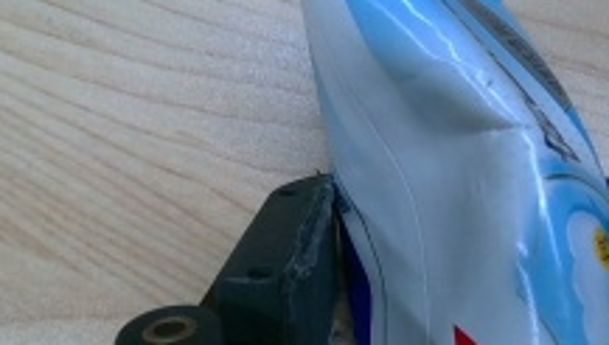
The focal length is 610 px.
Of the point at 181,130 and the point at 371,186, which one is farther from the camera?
the point at 181,130

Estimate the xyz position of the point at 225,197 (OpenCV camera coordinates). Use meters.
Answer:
(-0.014, 0.005, 0.116)

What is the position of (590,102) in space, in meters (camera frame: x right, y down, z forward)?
(0.056, -0.014, 0.112)

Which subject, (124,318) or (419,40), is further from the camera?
(124,318)

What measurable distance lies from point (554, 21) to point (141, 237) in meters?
0.089

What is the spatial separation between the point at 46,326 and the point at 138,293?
1.6 cm

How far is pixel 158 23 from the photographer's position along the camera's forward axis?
0.417 feet

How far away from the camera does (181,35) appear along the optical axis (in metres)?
0.126

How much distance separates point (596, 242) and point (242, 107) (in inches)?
2.91

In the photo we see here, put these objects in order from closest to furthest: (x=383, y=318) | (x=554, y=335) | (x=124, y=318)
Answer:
(x=554, y=335) → (x=383, y=318) → (x=124, y=318)

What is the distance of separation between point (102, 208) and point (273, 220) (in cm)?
4.7

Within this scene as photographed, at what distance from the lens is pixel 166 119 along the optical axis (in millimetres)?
121

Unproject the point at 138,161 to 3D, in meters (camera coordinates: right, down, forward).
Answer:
(-0.030, -0.002, 0.120)

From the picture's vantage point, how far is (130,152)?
121 millimetres

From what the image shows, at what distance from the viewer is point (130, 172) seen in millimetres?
119

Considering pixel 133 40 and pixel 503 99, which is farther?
pixel 133 40

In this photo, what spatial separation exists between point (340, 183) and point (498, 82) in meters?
0.025

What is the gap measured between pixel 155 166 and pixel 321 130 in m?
0.031

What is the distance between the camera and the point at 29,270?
0.117 metres

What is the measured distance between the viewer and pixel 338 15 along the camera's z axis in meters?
0.081

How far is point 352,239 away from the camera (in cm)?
8.4

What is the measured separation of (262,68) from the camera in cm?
12.2

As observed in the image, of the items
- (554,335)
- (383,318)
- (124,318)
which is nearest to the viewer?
(554,335)
